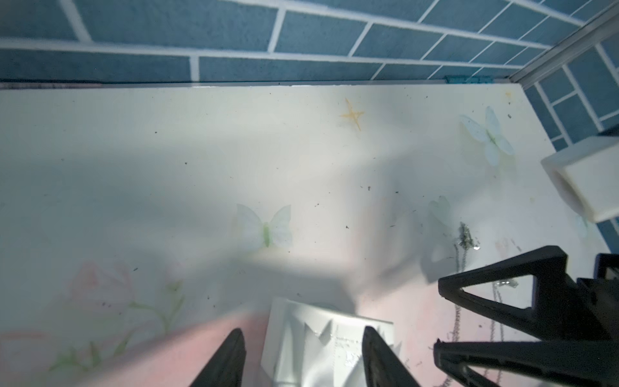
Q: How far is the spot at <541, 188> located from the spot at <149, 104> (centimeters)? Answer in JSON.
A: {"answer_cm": 51.3}
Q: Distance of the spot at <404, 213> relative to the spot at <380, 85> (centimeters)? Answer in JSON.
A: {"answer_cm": 15.0}
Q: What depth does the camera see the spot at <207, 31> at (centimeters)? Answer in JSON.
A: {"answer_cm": 15.4}
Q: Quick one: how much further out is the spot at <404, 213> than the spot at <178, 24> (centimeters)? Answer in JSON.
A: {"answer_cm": 6.8}
